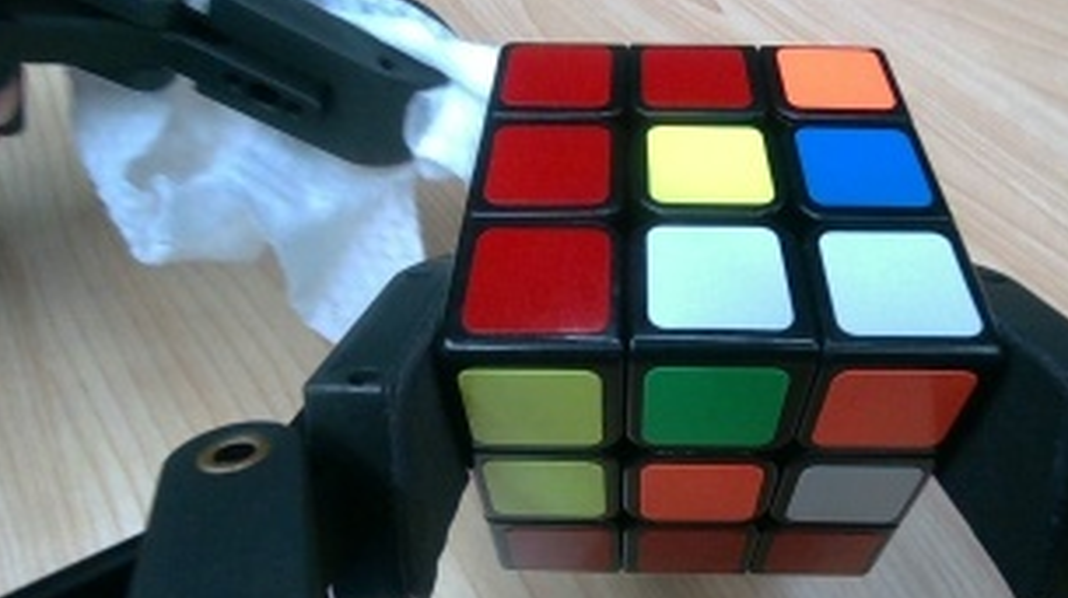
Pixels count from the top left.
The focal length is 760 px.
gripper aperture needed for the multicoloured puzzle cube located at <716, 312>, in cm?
Approximately 4.9 cm
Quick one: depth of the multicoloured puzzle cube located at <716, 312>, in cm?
Approximately 6.8 cm
